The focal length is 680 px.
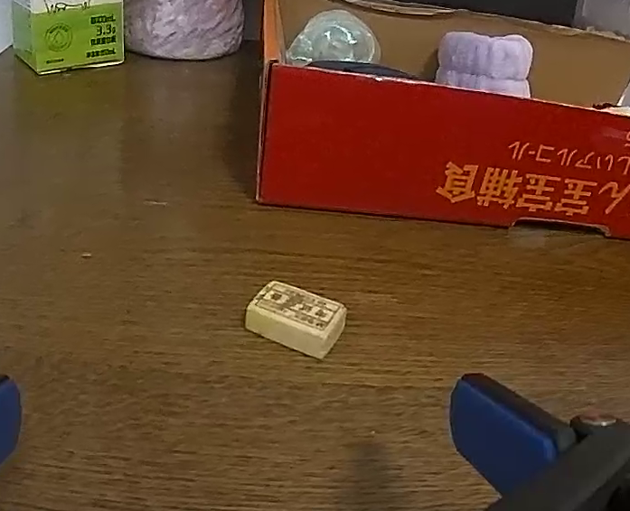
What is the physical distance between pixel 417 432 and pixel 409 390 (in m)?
0.019

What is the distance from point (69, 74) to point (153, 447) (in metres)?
0.351

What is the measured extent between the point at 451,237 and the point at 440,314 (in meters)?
0.064

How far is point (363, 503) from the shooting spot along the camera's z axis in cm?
18.4

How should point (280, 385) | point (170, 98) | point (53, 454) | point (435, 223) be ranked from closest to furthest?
point (53, 454) < point (280, 385) < point (435, 223) < point (170, 98)

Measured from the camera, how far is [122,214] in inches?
11.79

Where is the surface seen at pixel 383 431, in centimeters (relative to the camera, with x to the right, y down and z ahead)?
(2.3, 5.6, 21.0)

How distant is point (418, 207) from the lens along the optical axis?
0.324 metres

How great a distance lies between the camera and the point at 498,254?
0.315 meters

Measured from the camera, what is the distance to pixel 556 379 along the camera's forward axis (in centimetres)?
24.1

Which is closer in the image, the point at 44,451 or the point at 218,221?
the point at 44,451

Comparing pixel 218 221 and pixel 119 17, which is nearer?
pixel 218 221

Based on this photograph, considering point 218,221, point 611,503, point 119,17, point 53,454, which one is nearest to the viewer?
point 611,503

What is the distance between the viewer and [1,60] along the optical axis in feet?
1.535

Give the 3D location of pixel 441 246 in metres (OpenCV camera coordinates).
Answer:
(0.059, -0.004, 0.313)

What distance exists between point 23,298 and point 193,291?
6.6 centimetres

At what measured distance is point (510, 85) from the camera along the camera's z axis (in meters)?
0.422

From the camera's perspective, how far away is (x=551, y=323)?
0.272 meters

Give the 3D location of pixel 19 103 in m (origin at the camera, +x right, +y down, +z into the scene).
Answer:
(-0.191, -0.099, 0.401)

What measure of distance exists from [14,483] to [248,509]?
0.217 feet

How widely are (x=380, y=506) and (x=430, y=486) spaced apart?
1.9cm

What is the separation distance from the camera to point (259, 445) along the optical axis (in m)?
0.198

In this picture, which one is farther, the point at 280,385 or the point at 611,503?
the point at 280,385
